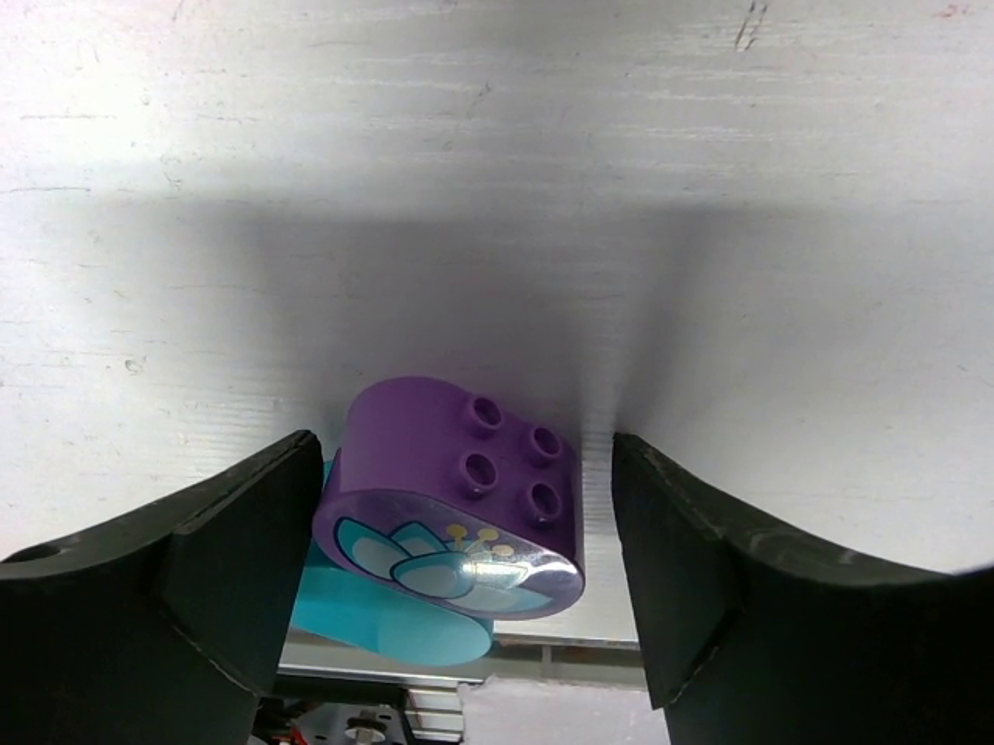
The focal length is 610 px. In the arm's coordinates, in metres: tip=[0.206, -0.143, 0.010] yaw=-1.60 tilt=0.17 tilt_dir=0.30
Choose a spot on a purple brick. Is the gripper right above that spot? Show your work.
Purple brick: at (451, 497)
Going straight down, the gripper lands at: (463, 446)
Gap right in the picture ≈ 0.001 m
Gap up in the picture ≈ 0.019 m (as if seen from straight overhead; perspective puts the point's pixel below the landing spot)
Picture right, in the arm's axes = (cos(yaw), sin(yaw)) = (cos(-1.60), sin(-1.60)) = (-0.029, -1.000)
Picture up, in the arm's axes = (-sin(yaw), cos(yaw)) = (1.000, -0.029)
Move = gap right * picture right + gap up * picture up = 0.001 * (-0.029, -1.000) + 0.019 * (1.000, -0.029) = (0.019, -0.002) m
Target = tip + move = (0.206, -0.143) + (0.019, -0.002) = (0.225, -0.145) m
Length of the move = sqrt(0.019^2 + (-0.002)^2) = 0.019 m
Lined up (within 0.02 m)? 0.019 < 0.02, so yes
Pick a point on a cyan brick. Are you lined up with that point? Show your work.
Cyan brick: at (373, 613)
Going straight down, the gripper lands at: (463, 446)
Gap right in the picture ≈ -0.020 m
Gap up in the picture ≈ -0.031 m
Picture right, in the arm's axes = (cos(yaw), sin(yaw)) = (cos(-1.60), sin(-1.60)) = (-0.029, -1.000)
Picture up, in the arm's axes = (-sin(yaw), cos(yaw)) = (1.000, -0.029)
Move = gap right * picture right + gap up * picture up = -0.020 * (-0.029, -1.000) + (-0.031) * (1.000, -0.029) = (-0.030, 0.021) m
Target = tip + move = (0.206, -0.143) + (-0.030, 0.021) = (0.176, -0.122) m
Length of the move = sqrt((-0.030)^2 + 0.021^2) = 0.037 m
Lined up (within 0.02 m)? 0.037 >= 0.02, so no
